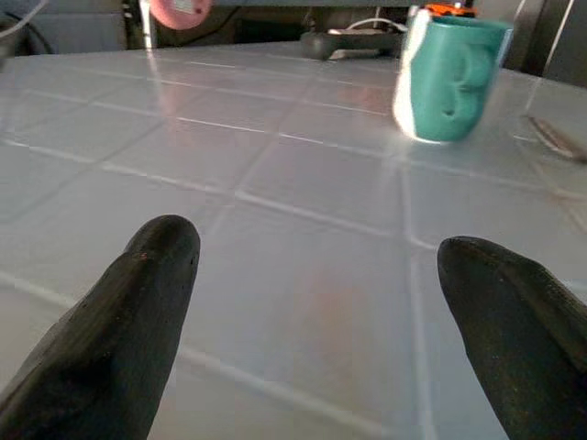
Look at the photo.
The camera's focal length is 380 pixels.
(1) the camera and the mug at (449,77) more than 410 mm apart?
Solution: no
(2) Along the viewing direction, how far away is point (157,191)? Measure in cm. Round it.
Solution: Roughly 25 cm.
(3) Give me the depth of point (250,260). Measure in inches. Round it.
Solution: About 8 in from the camera.
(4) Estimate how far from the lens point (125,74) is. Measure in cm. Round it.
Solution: Depth: 51 cm.
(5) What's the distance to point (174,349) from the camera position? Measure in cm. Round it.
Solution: Estimated at 9 cm.
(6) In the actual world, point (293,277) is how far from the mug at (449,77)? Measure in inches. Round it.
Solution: Best guess: 8 in.
